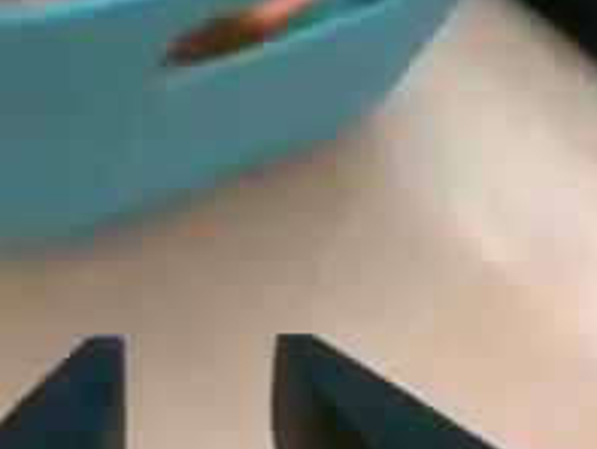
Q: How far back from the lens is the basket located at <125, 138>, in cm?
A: Around 14.4 centimeters
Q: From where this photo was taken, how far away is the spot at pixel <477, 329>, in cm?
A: Around 18.3 centimeters
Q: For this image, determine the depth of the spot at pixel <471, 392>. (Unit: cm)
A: Around 17.6 centimeters
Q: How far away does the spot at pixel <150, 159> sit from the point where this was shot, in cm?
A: Around 15.4 centimeters
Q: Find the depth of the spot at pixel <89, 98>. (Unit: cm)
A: Around 12.8 centimeters
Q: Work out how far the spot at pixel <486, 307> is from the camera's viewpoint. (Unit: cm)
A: Around 18.6 centimeters
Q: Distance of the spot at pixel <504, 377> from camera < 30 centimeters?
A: Yes
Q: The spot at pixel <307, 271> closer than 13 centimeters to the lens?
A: No
